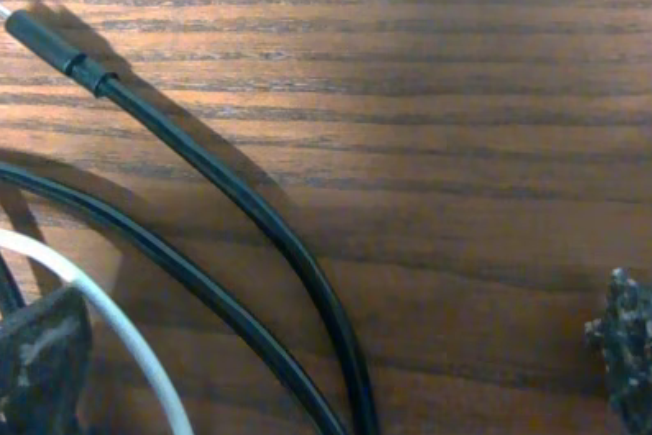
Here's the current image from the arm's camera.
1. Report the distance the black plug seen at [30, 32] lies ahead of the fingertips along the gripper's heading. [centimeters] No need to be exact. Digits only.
5
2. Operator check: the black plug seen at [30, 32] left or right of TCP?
left
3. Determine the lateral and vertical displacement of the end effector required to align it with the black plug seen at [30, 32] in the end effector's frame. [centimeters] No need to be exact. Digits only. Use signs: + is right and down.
-7, -5
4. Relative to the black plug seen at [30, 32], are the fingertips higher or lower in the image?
lower
